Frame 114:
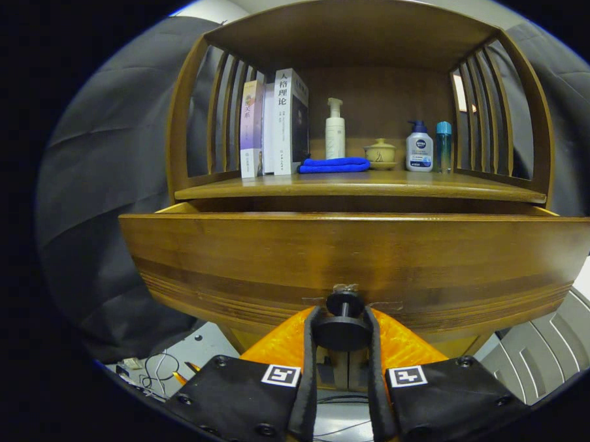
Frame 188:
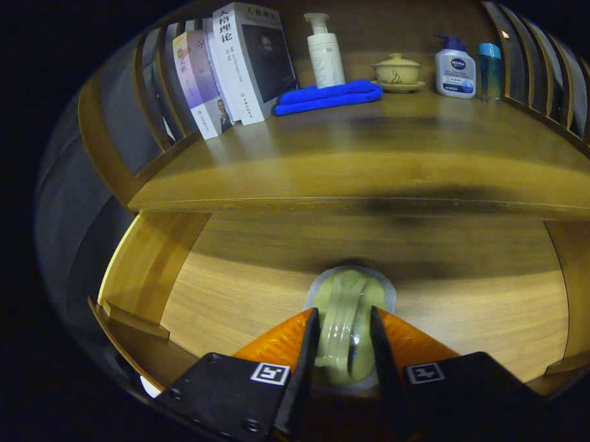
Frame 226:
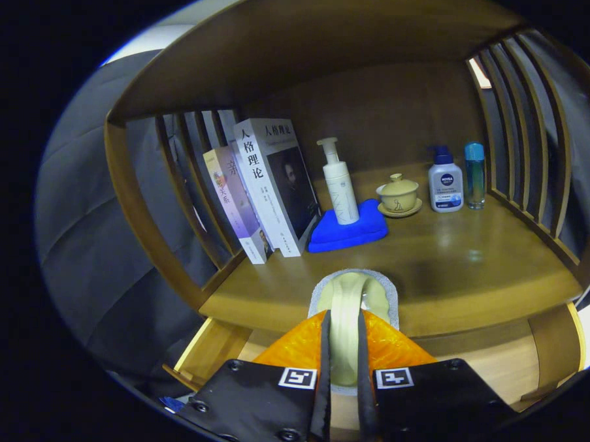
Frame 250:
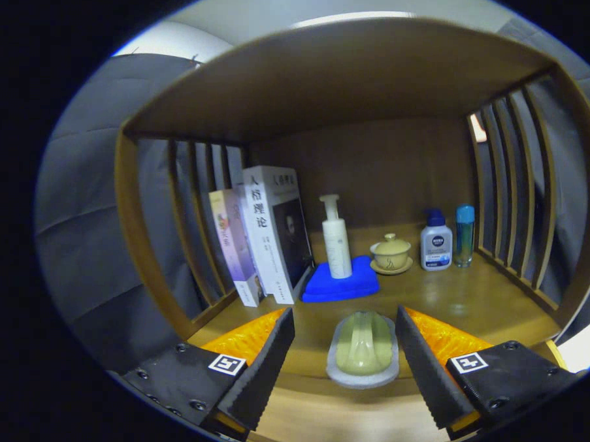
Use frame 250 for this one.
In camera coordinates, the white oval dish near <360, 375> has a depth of 0.144 m.
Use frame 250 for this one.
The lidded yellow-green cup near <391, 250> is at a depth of 0.364 m.
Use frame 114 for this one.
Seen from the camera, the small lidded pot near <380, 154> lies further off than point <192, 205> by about 0.117 m.
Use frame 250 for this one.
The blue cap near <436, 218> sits 0.328 m from the camera.
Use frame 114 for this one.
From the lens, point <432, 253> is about 0.112 m away.
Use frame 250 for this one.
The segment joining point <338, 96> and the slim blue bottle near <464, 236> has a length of 0.364 m.
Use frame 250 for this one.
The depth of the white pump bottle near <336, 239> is 0.383 m.
